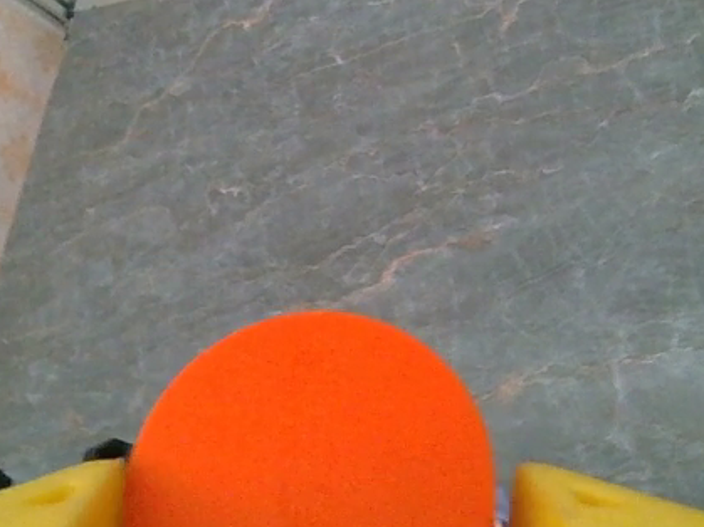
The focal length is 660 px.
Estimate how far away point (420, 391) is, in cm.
9.0
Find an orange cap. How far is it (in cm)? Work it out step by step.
Location: (308, 497)
Edges: (126, 485), (493, 485)
Apparent size = 493 - 126 = 367 px
True size ≈ 4.7 cm
Distance from the camera = focal length · true size / apparent size = 660 · 4.7 / 367 = 8.5 cm
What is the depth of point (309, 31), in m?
0.562
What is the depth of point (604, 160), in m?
0.408
